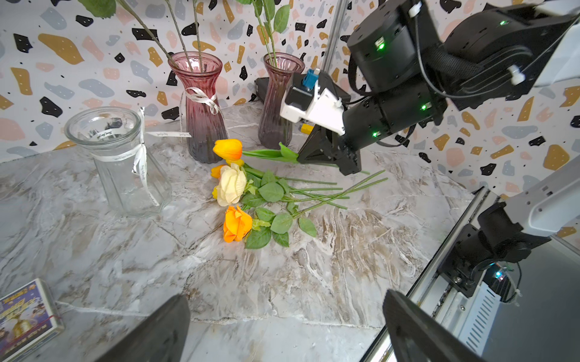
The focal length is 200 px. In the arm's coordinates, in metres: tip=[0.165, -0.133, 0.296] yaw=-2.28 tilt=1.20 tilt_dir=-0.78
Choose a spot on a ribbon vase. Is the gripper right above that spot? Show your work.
Ribbon vase: pixel (198, 76)
Spot straight below the gripper: (255, 357)
Error right in the picture ≈ -0.148 m
Error up in the picture ≈ 0.362 m
Picture right, in the arm's axes = (cos(yaw), sin(yaw)) = (cos(-2.28), sin(-2.28)) = (-0.651, -0.759)
Picture up, in the arm's axes = (-sin(yaw), cos(yaw)) = (0.759, -0.651)
Move = error right * picture right + error up * picture up = -0.148 * (-0.651, -0.759) + 0.362 * (0.759, -0.651) = (0.371, -0.123) m
Goal = tip + move = (0.165, -0.133) + (0.371, -0.123) = (0.536, -0.256) m
Distance to move = sqrt(0.371^2 + (-0.123)^2) = 0.391 m
Lined up (within 0.02 m)? 0.391 >= 0.02, so no
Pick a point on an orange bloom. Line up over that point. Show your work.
Orange bloom: pixel (238, 220)
Spot straight below the gripper: (255, 357)
Error right in the picture ≈ -0.053 m
Error up in the picture ≈ 0.195 m
Picture right, in the arm's axes = (cos(yaw), sin(yaw)) = (cos(-2.28), sin(-2.28)) = (-0.651, -0.759)
Picture up, in the arm's axes = (-sin(yaw), cos(yaw)) = (0.759, -0.651)
Move = error right * picture right + error up * picture up = -0.053 * (-0.651, -0.759) + 0.195 * (0.759, -0.651) = (0.183, -0.087) m
Goal = tip + move = (0.165, -0.133) + (0.183, -0.087) = (0.348, -0.220) m
Distance to move = sqrt(0.183^2 + (-0.087)^2) = 0.203 m
Already lined up (within 0.02 m)? 0.203 >= 0.02, so no
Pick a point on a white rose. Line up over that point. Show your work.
White rose: pixel (230, 189)
Spot straight below the gripper: (255, 357)
Error right in the picture ≈ -0.075 m
Error up in the picture ≈ 0.241 m
Picture right, in the arm's axes = (cos(yaw), sin(yaw)) = (cos(-2.28), sin(-2.28)) = (-0.651, -0.759)
Picture up, in the arm's axes = (-sin(yaw), cos(yaw)) = (0.759, -0.651)
Move = error right * picture right + error up * picture up = -0.075 * (-0.651, -0.759) + 0.241 * (0.759, -0.651) = (0.232, -0.100) m
Goal = tip + move = (0.165, -0.133) + (0.232, -0.100) = (0.397, -0.233) m
Distance to move = sqrt(0.232^2 + (-0.100)^2) = 0.253 m
Already lined up (within 0.02 m)? 0.253 >= 0.02, so no
